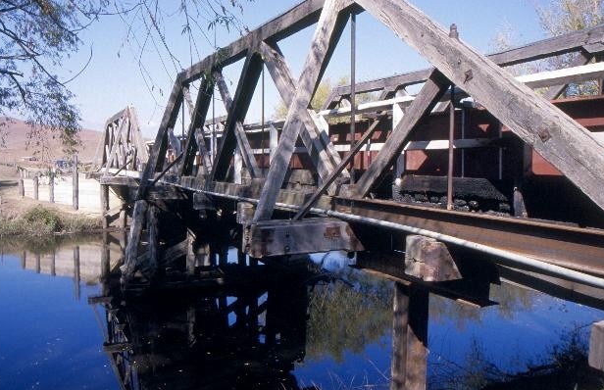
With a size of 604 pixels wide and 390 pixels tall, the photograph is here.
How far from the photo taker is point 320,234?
417cm

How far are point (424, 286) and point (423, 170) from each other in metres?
1.03

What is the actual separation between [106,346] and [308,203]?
695 centimetres

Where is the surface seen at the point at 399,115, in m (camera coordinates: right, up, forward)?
(0.86, 0.71, 4.52)

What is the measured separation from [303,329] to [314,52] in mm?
7387

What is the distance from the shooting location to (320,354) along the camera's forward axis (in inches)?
372

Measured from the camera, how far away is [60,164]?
65.8 feet

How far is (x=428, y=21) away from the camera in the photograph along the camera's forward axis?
3430 millimetres

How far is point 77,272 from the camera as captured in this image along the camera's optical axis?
1627cm

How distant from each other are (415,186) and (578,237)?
173 centimetres

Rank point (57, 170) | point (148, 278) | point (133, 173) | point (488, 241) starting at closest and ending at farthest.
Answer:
point (488, 241)
point (57, 170)
point (148, 278)
point (133, 173)

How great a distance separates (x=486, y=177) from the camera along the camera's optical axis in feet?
13.1

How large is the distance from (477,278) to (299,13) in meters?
2.82

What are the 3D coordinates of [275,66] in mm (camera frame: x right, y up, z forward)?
(-272, 1292, 5080)

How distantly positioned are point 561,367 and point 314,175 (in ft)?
16.4

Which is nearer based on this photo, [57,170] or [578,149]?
[578,149]

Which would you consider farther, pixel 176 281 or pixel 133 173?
pixel 133 173

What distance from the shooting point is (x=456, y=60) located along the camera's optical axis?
3.15 metres

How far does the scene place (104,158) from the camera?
22.5m

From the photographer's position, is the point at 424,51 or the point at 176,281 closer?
the point at 424,51

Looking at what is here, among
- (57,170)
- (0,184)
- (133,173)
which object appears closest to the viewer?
(57,170)

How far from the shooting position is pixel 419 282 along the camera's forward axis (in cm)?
421

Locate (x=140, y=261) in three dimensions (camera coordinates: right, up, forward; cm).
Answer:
(-379, -155, 1189)
